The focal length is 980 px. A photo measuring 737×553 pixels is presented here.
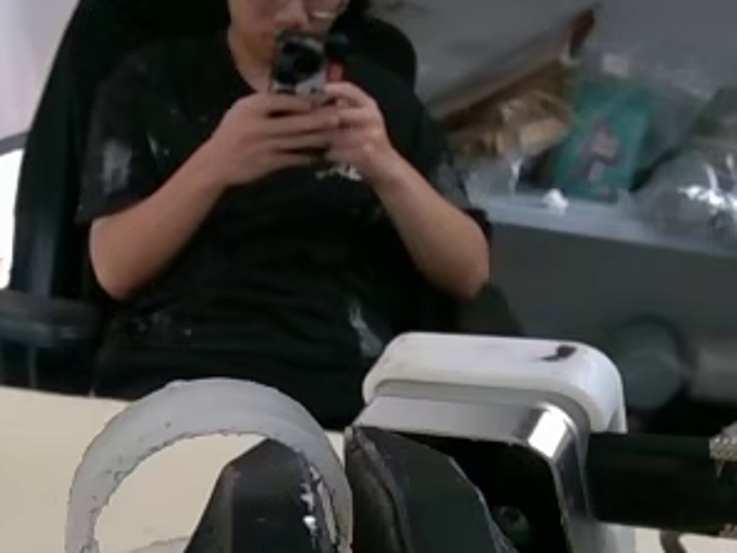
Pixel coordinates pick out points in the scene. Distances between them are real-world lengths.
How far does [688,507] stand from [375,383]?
0.06 metres

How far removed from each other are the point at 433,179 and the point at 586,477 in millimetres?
965

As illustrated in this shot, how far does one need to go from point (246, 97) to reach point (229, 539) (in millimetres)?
930

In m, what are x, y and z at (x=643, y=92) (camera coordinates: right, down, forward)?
(0.399, -0.266, 1.558)

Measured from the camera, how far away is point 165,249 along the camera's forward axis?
103.9 cm

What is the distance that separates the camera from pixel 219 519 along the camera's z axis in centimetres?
7.7

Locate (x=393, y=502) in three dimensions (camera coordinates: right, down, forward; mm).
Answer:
(2, 18, 79)

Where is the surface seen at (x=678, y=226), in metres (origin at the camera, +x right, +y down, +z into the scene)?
(0.436, -0.065, 1.488)

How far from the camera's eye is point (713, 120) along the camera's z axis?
1.56m

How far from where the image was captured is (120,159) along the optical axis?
105.4 centimetres

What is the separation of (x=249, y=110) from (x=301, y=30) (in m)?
0.09

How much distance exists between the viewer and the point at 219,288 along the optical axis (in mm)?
1080

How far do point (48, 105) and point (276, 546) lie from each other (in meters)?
1.13

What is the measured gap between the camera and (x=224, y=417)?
10.2cm

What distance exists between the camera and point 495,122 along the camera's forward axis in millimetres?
1581

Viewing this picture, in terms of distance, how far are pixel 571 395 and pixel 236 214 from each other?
3.046 feet

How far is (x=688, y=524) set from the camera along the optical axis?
16.9 cm

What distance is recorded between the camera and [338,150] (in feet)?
3.21
